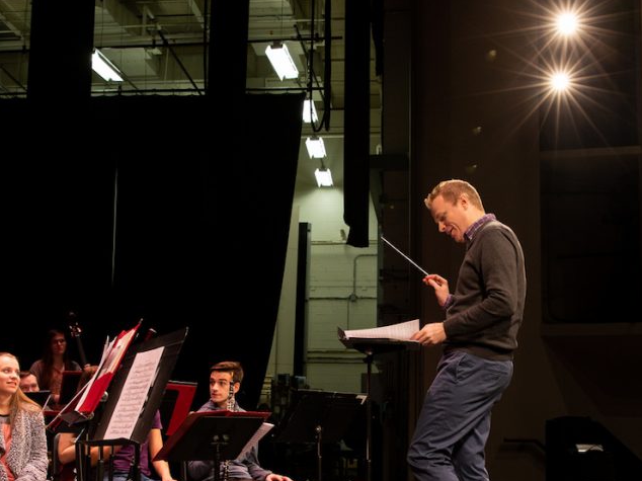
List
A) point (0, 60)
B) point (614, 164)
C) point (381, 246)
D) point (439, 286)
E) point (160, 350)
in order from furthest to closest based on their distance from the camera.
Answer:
point (0, 60) > point (381, 246) > point (614, 164) > point (439, 286) > point (160, 350)

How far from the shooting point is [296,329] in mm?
13851

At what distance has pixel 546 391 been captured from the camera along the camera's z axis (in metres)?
4.40

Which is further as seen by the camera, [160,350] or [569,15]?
[569,15]

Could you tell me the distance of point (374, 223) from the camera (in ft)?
47.7

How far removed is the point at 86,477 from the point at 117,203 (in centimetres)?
842

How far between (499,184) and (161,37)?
8.14m

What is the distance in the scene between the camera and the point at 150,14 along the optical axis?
11.6 metres

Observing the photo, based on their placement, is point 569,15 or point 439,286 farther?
point 569,15

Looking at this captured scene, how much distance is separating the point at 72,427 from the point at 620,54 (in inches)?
133

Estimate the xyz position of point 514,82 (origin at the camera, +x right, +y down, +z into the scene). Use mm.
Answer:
(1101, -897, 4695)

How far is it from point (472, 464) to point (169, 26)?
10.6 m

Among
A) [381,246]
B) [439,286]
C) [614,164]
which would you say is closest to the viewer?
[439,286]

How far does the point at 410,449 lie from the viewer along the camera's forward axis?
288 centimetres

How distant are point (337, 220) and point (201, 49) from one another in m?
4.00

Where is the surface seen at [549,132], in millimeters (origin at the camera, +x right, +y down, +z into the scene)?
(1276, -605, 4620)

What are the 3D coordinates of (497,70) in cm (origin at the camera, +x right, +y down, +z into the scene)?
(101, -98, 475)

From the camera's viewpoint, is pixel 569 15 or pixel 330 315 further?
pixel 330 315

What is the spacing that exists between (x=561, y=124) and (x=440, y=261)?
1033mm

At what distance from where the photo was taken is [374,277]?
14795 mm

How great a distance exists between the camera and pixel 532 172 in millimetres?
4600

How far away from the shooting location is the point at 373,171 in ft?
24.9

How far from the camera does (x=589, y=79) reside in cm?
455
